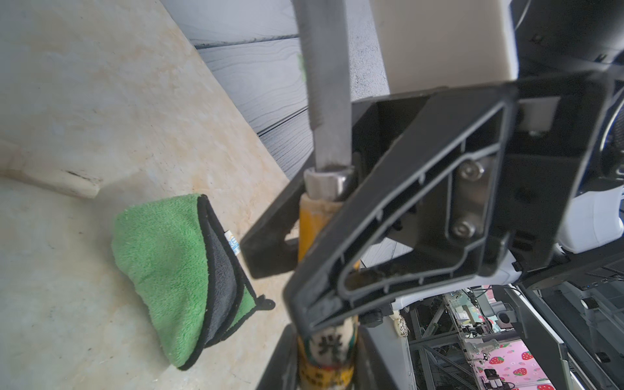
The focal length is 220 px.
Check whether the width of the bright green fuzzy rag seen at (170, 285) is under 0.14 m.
yes
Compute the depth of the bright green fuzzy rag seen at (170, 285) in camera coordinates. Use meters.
0.188 m
